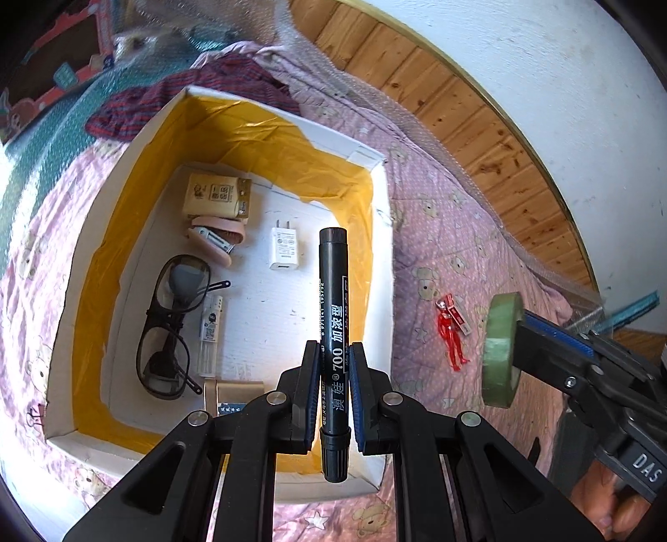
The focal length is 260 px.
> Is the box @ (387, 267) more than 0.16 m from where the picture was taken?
Yes
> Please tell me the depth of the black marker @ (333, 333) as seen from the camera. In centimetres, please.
It's about 11.4 cm away.
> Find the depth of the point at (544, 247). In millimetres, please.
Estimated at 606 mm.
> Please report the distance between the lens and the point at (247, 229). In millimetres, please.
Its depth is about 284 mm.
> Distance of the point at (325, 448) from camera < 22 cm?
Yes
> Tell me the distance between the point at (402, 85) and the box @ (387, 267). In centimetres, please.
About 47.3 cm, straight-line.
